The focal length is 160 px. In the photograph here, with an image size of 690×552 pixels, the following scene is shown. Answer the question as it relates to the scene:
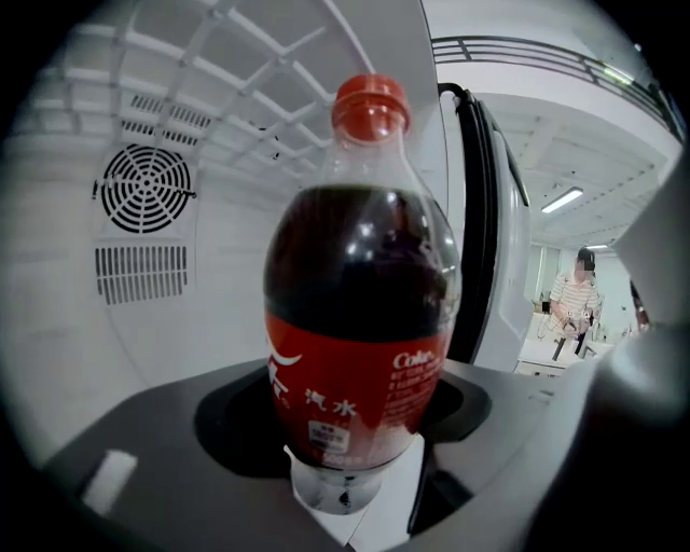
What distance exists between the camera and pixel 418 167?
5.49 inches

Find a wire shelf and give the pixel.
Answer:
[249, 65]

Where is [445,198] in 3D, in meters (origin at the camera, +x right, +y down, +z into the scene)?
(0.098, -0.075, 0.136)

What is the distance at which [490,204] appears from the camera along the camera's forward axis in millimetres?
123

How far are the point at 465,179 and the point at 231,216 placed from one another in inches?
9.94

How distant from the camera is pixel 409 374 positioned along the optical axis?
0.049 meters

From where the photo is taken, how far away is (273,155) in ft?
0.596

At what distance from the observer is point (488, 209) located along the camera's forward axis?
12.4 cm

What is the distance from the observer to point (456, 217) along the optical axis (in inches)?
5.41

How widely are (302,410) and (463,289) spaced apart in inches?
6.56

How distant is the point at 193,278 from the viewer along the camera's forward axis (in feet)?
0.424

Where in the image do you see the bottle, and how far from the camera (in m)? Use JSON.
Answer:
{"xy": [360, 322], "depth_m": 0.048}

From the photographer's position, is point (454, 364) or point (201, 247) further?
point (201, 247)

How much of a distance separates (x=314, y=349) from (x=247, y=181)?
0.207m

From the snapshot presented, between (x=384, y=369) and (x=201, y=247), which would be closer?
(x=384, y=369)

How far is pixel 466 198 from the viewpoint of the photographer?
132 mm

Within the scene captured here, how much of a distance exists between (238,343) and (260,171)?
8.83 inches

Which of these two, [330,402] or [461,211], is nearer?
[330,402]

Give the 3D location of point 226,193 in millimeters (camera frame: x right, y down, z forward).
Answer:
(-130, -90, 144)
